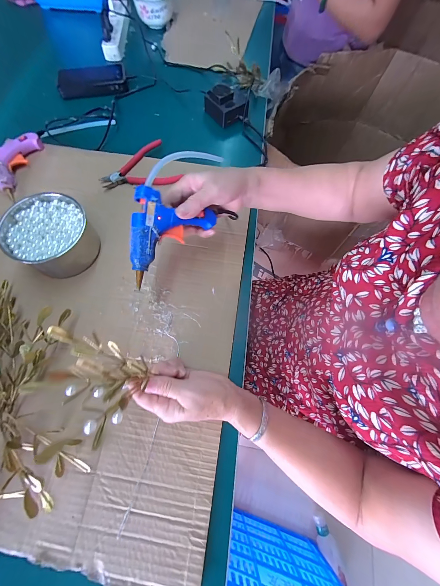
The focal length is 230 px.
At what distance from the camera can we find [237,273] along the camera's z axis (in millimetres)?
376

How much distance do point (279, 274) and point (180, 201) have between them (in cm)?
59.9

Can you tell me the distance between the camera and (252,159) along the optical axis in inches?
19.83

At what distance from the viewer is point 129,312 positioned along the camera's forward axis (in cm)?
35.0

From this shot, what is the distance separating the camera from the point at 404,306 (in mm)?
199

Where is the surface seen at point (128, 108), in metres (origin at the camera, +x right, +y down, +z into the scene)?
(-0.221, -0.441, 0.544)

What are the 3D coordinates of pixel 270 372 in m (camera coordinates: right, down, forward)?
(0.096, 0.155, 0.441)

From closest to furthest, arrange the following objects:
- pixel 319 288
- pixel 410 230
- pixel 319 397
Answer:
pixel 410 230 < pixel 319 397 < pixel 319 288

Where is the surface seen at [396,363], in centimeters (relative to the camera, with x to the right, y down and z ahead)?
(16.4, 6.6, 21.6)

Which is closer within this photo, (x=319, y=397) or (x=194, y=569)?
(x=194, y=569)

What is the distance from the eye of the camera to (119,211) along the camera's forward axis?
426mm

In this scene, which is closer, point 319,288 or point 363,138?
point 319,288

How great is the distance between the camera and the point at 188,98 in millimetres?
551

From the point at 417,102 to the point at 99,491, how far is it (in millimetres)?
1268

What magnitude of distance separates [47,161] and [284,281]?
56.0 cm

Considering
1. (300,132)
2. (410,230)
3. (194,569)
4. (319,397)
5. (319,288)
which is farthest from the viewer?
(300,132)

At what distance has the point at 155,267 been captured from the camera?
0.382 m

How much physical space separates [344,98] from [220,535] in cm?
116.9

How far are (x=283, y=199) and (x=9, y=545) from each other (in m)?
0.556

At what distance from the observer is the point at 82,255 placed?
368mm

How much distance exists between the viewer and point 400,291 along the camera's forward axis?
0.219m

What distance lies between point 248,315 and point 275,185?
196 millimetres

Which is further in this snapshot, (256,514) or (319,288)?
(256,514)
